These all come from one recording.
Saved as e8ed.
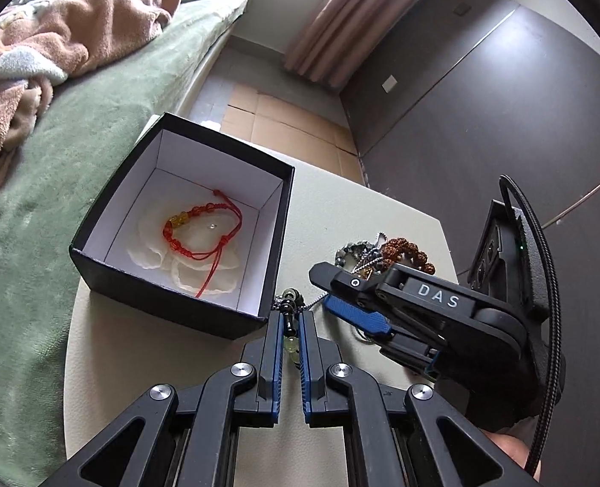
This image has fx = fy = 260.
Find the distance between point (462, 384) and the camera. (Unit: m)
0.109 m.
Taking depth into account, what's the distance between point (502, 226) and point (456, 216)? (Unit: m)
0.703 m.
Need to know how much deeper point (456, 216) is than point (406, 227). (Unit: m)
0.390 m.
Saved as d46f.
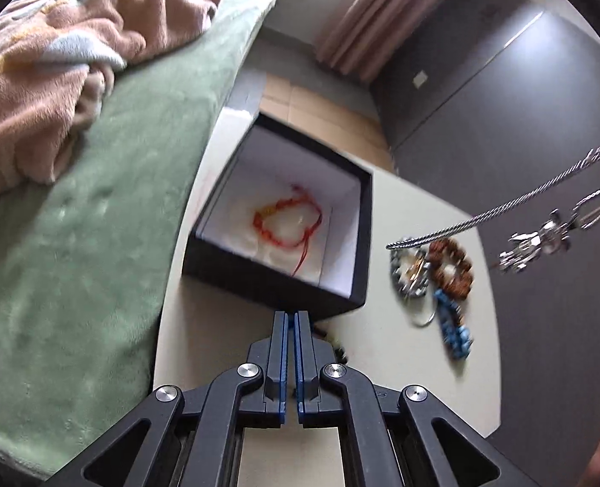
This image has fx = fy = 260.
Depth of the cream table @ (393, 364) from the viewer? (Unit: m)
0.213 m.
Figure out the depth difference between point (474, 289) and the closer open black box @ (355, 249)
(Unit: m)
0.141 m.
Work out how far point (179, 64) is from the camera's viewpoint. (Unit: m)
0.246 m.
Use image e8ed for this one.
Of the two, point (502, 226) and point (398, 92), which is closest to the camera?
Point (502, 226).
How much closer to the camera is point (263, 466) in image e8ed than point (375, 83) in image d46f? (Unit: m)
1.348 m.
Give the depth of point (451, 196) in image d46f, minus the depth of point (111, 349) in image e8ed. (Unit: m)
0.728 m.
